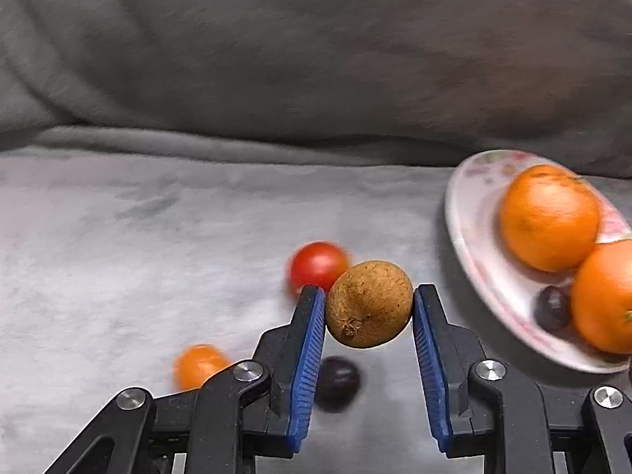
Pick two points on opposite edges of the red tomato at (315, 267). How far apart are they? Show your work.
Physical span: about 3.1 cm
Edge pixels: (286, 276), (350, 258)
Span in pixels = sqrt((350 - 286)^2 + (276 - 258)^2) = 66 px
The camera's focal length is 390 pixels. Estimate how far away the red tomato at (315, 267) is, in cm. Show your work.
Distance from the camera = focal length * physical span / span in pixels = 390 * 3.1 / 66 = 18.3 cm
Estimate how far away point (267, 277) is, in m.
0.190
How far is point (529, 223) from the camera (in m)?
0.220
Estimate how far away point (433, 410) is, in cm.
7.6
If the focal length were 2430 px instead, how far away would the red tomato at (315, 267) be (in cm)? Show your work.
Distance from the camera = focal length * physical span / span in pixels = 2430 * 3.1 / 66 = 114.1 cm
